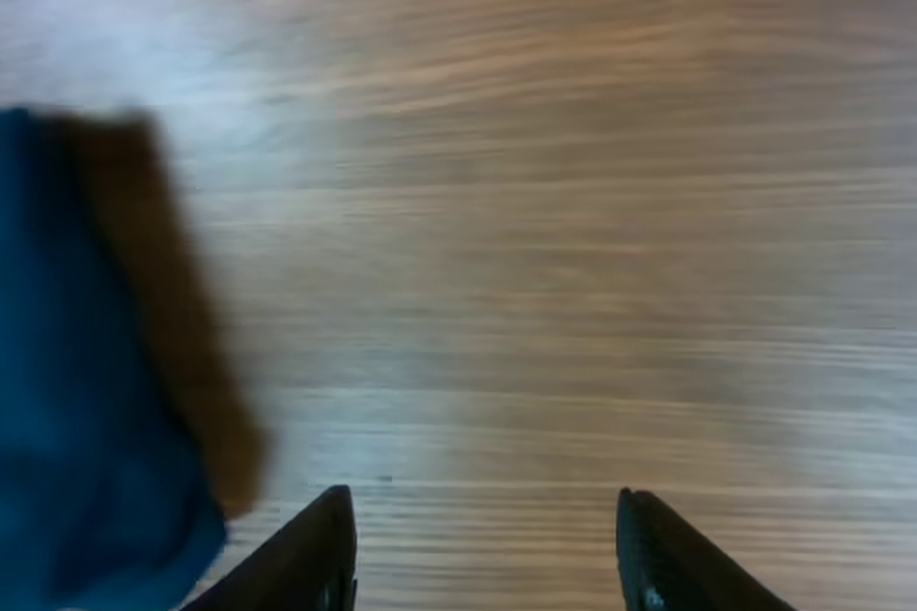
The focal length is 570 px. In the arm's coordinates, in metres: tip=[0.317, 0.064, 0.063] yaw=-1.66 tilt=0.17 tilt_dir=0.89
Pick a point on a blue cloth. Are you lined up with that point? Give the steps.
Blue cloth: at (86, 524)
Where the gripper would land: (536, 337)
Error right in the image ≈ -0.123 m
Error up in the image ≈ -0.049 m
Image right, in the arm's axes = (cos(yaw), sin(yaw)) = (cos(-1.66), sin(-1.66)) = (-0.089, -0.996)
Image up, in the arm's axes = (-sin(yaw), cos(yaw)) = (0.996, -0.089)
Move = error right * image right + error up * image up = -0.123 * (-0.089, -0.996) + (-0.049) * (0.996, -0.089) = (-0.038, 0.127) m
New position = tip + move = (0.317, 0.064) + (-0.038, 0.127) = (0.279, 0.191) m
Distance to move = sqrt((-0.038)^2 + 0.127^2) = 0.133 m
Lined up (within 0.02 m)? 0.133 >= 0.02, so no
